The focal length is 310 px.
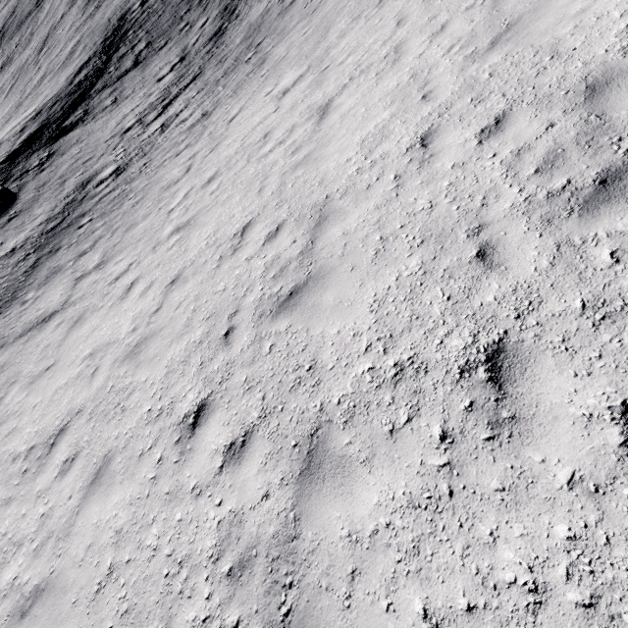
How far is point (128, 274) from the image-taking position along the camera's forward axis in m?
9.51

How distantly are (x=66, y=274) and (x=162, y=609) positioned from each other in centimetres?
1266

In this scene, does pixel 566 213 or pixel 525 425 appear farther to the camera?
pixel 566 213

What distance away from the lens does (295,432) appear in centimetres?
388

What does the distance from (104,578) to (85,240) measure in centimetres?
1309

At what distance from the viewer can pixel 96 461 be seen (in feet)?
18.0

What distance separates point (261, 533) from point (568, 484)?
9.63 feet

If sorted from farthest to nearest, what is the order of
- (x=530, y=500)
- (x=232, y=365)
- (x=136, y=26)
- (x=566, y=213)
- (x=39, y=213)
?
(x=136, y=26), (x=39, y=213), (x=232, y=365), (x=566, y=213), (x=530, y=500)

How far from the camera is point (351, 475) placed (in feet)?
10.7

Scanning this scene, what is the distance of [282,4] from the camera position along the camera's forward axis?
50.6ft

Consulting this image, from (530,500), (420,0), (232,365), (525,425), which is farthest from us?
(420,0)

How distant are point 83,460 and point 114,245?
8413mm

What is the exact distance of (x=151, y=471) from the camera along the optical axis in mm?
4715

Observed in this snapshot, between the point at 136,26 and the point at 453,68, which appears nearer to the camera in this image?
the point at 453,68

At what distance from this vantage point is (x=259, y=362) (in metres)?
4.80

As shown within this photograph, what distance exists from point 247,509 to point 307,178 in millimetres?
6341

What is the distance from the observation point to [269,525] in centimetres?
344

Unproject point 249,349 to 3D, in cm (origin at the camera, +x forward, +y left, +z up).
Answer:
(505, 103, -58)

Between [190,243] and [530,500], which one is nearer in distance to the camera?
[530,500]

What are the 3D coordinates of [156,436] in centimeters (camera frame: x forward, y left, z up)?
(507, 254, -197)

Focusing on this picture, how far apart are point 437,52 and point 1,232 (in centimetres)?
2442

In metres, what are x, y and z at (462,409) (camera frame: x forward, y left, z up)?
(3.01, -1.43, -0.92)

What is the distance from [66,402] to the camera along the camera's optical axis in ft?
23.5
